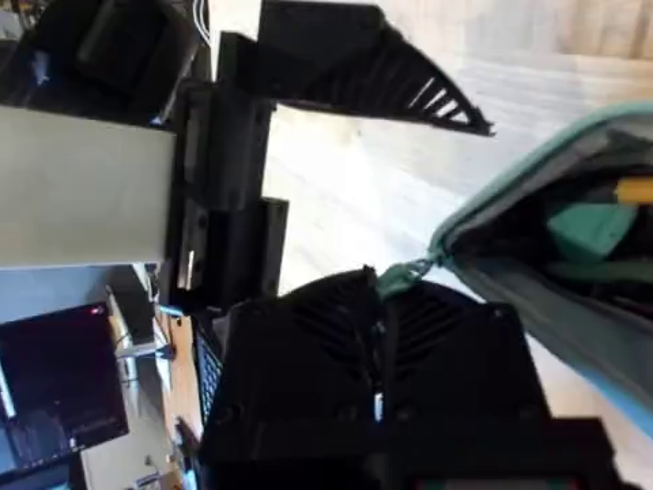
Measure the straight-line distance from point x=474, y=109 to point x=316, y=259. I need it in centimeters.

32.1cm.

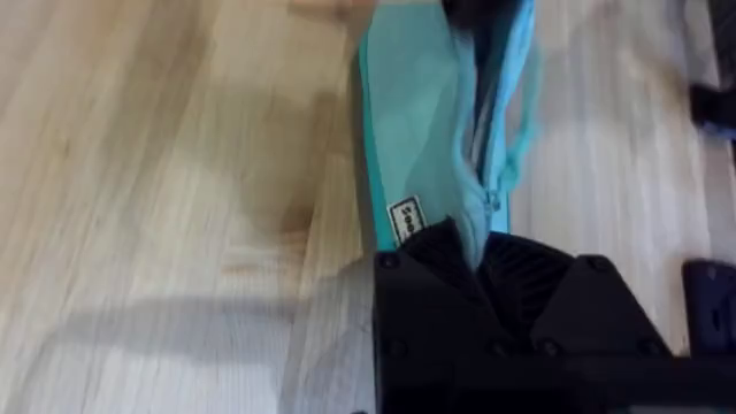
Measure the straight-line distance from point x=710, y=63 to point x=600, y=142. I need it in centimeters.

18.3cm.

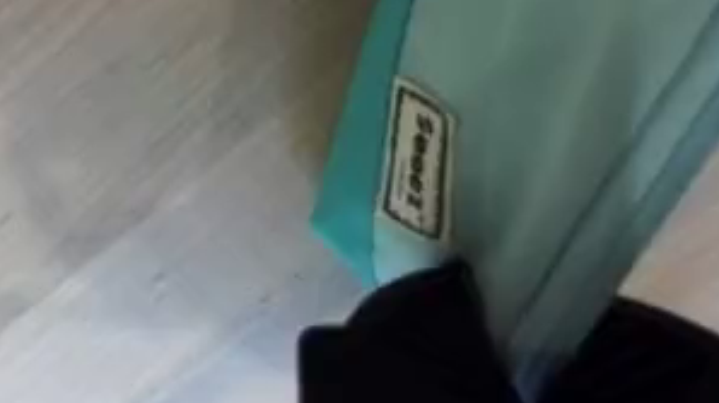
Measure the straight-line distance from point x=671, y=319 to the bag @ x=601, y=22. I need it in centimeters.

6.0cm.

